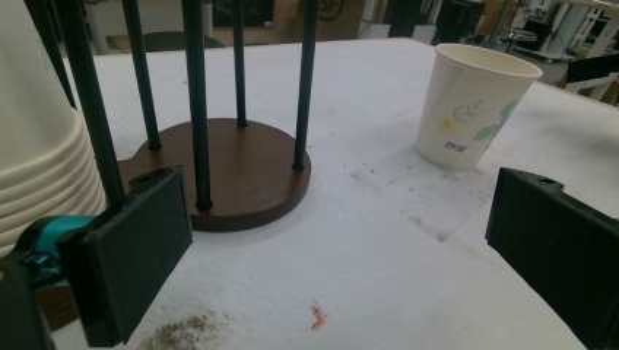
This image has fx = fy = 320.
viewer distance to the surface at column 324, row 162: 0.232 m
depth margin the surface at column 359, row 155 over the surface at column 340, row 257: 0.086 m
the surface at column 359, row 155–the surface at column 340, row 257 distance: 0.106 m
